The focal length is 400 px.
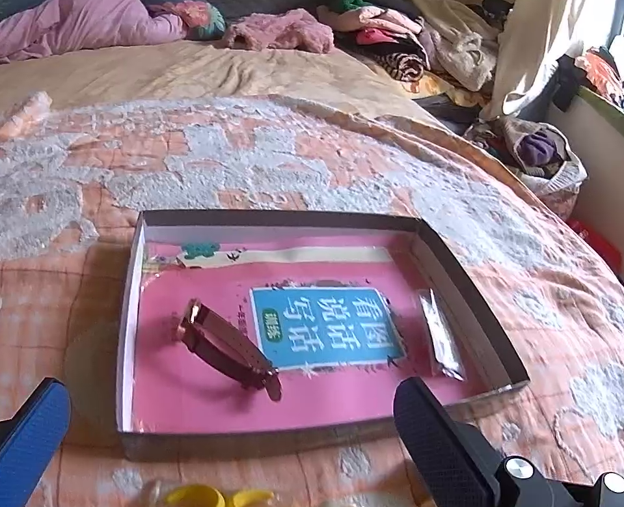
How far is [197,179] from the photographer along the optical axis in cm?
47.6

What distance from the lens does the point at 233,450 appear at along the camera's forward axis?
21.4 centimetres

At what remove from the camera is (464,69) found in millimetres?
1558

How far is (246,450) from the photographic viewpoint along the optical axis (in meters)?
0.217

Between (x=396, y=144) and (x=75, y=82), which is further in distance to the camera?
(x=75, y=82)

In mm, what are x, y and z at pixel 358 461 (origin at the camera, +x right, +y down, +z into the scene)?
(36, 137, 244)

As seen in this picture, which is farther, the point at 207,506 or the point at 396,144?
the point at 396,144

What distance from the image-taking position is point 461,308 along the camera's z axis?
370 mm

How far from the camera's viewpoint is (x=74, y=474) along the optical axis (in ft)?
0.600

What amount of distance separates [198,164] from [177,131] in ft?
0.412

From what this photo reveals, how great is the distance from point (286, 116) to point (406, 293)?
18.72 inches

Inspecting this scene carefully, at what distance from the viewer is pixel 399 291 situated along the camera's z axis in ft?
1.282

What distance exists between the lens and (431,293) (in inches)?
14.33

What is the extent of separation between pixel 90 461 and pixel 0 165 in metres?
0.458

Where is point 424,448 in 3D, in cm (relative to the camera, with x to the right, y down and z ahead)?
(3.1, 4.9, 9.2)

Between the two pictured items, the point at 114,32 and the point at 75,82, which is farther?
the point at 114,32

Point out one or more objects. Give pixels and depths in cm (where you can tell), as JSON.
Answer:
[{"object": "shallow open box", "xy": [470, 288], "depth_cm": 36.6}, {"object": "rose-gold watch", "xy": [230, 347], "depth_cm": 26.3}, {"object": "small clear packet", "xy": [441, 338]}, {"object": "teal-labelled booklet", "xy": [321, 327], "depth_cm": 32.5}]

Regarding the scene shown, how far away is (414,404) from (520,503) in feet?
0.151
